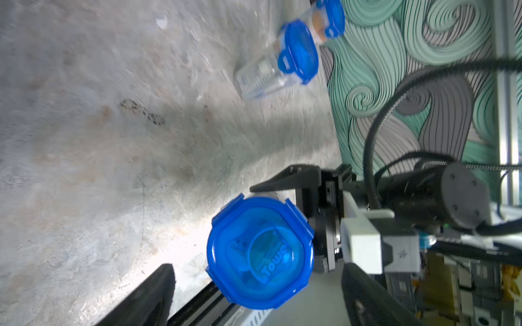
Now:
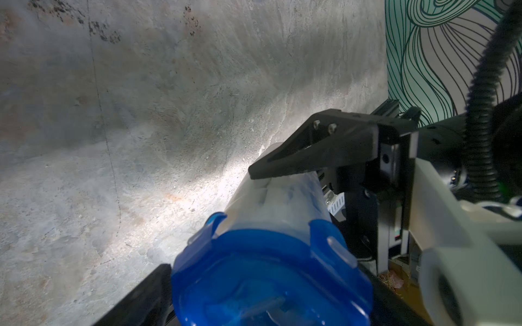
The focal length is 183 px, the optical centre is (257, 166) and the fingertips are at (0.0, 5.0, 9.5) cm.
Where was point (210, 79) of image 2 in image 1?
[216, 147]
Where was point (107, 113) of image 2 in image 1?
[147, 168]
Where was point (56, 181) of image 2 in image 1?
[105, 214]
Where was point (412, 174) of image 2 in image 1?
[342, 199]
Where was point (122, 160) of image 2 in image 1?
[151, 201]
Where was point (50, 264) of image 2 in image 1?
[83, 284]
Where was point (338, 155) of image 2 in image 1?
[301, 181]
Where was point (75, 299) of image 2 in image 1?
[92, 320]
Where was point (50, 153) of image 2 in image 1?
[106, 193]
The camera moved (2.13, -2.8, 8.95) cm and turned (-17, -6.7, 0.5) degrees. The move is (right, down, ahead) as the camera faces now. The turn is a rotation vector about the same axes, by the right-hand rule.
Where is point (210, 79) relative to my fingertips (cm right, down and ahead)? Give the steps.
Match in image 1: (216, 147)
Lens distortion: small
Without the rotation = (216, 147) rotated by (17, 6.7, -0.5) degrees = (235, 90)
Shift in x = 235 - 210 = 25 px
Pixels from centre = 235 - 257 = -22 px
Depth = (focal length * move right - pixels from centre * move ahead) / shift = (183 * 2.13 - (-22) * 8.95) / 25 = (389.79 - (-196.9)) / 25 = 586.69 / 25 = 23.5 cm
Right of the camera ~ -6.0 cm
Down from the camera ~ -10.4 cm
From the fingertips = (right, down, depth) - fingertips = (-6.0, -10.4, 23.5) - (0.0, 5.0, 9.5) = (-6.0, -15.4, 14.0) cm
If I closed now, would that point be between the fingertips? no
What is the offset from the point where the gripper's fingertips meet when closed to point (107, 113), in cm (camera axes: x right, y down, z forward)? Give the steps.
Match in image 1: (147, 168)
Lens distortion: small
Without the rotation = (147, 168) rotated by (17, 6.7, -0.5) degrees = (171, 115)
Shift in x = 171 - 107 = 64 px
Pixels from centre = 171 - 257 = -86 px
Depth = (focal length * move right - pixels from centre * move ahead) / shift = (183 * 2.13 - (-86) * 8.95) / 64 = (389.79 - (-769.7)) / 64 = 1159.49 / 64 = 18.1 cm
Right of the camera ~ -14.8 cm
Down from the camera ~ -4.9 cm
From the fingertips = (right, down, depth) - fingertips = (-14.8, -4.9, 18.1) - (0.0, 5.0, 9.5) = (-14.8, -9.9, 8.6) cm
If I closed now, would that point be between the fingertips? no
